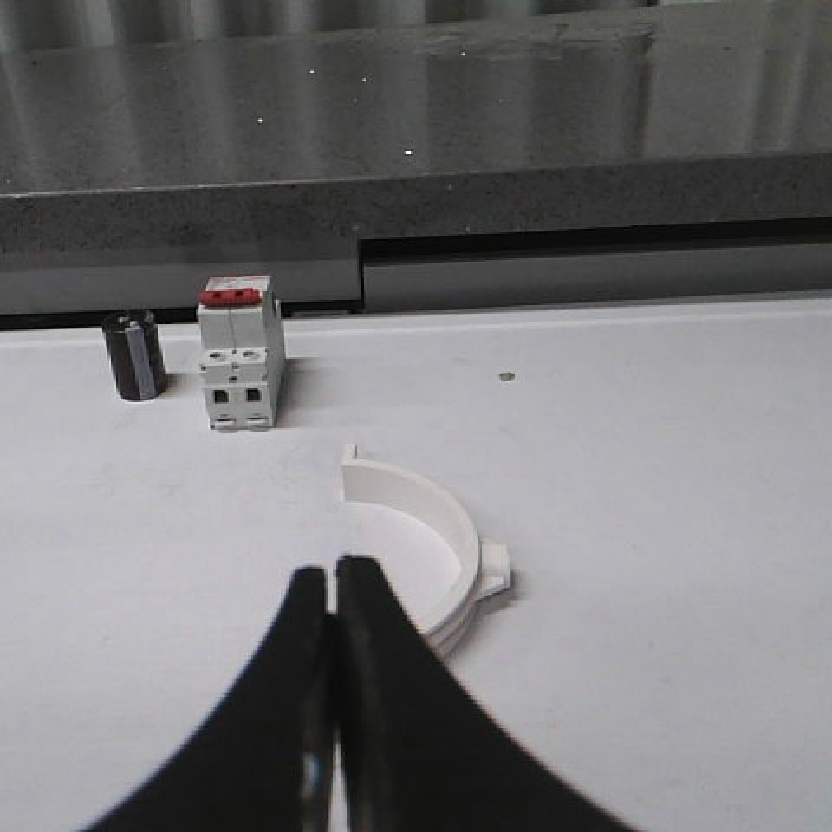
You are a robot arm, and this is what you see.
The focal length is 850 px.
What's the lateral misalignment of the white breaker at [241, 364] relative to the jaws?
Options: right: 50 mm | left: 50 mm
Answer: left: 50 mm
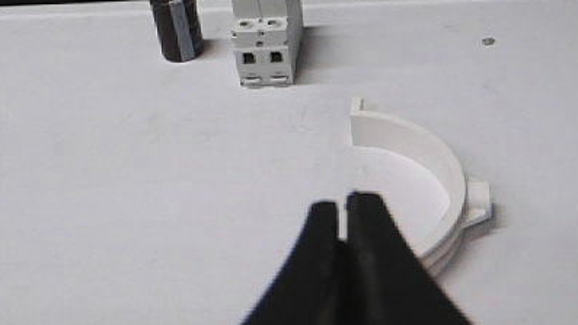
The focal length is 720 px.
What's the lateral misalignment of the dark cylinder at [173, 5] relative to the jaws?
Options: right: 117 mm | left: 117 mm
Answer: left: 117 mm
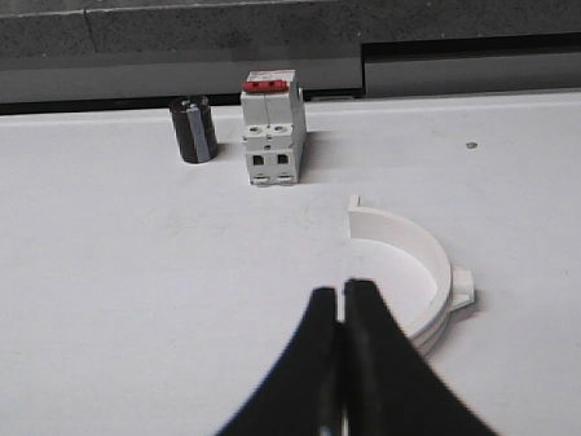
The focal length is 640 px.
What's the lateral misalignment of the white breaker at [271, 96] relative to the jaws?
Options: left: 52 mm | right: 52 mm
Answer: left: 52 mm
